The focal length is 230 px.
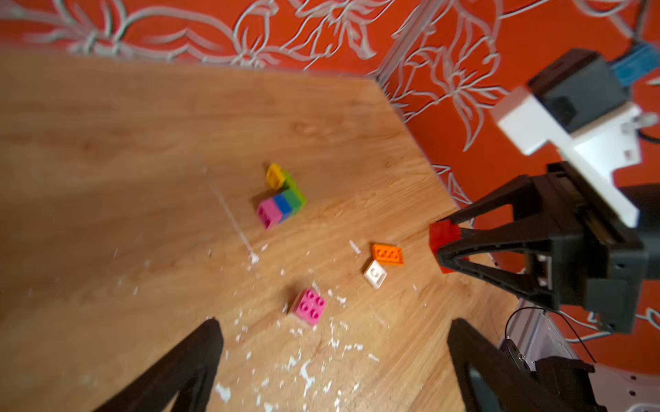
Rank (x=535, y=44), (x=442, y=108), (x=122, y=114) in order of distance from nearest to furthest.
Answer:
(x=122, y=114)
(x=535, y=44)
(x=442, y=108)

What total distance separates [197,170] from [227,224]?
9.1cm

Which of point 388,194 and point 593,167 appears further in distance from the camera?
point 388,194

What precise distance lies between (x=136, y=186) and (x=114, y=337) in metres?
0.164

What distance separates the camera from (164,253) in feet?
0.921

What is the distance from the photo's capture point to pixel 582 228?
6.52 inches

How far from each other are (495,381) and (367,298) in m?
0.330

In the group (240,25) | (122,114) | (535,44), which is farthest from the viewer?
(535,44)

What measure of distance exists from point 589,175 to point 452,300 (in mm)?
403

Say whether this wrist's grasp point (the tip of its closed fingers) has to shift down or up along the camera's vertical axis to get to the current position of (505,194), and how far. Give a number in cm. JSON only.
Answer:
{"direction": "up", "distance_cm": 5.5}

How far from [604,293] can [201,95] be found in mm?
535

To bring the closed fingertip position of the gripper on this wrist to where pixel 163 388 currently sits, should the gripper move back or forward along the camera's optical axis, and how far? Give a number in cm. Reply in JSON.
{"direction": "back", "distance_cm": 2.9}

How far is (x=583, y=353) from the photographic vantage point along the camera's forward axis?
0.565m

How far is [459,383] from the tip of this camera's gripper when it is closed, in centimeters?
5.0

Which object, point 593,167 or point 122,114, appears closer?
point 593,167

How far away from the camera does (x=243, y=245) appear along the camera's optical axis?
327 millimetres

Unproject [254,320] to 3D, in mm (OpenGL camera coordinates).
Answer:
(-101, -143, -292)

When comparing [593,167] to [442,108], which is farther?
[442,108]

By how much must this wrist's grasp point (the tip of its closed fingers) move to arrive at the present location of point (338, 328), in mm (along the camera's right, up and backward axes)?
(7, -126, -240)

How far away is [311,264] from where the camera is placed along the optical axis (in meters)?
0.362

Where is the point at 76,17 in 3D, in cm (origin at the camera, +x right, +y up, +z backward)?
(-35.1, 23.2, -31.4)

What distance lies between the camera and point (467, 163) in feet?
2.206

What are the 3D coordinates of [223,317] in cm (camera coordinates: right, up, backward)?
(-13.3, -13.4, -27.9)

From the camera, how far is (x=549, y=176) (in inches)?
8.46

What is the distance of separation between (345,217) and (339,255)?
0.073 metres

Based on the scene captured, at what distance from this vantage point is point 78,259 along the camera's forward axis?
243 millimetres

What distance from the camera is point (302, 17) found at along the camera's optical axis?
0.501 meters
